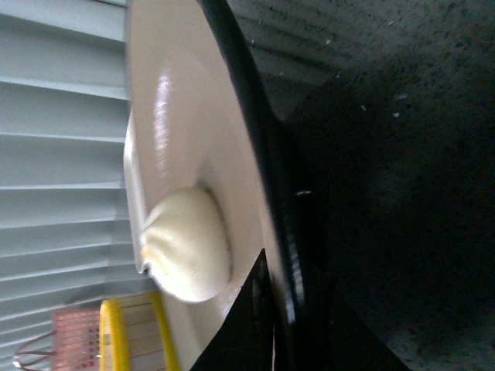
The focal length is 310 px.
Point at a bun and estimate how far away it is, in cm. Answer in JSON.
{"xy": [189, 247], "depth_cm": 14.9}
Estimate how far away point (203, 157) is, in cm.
16.3
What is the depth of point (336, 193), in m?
0.133
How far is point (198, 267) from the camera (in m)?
0.147
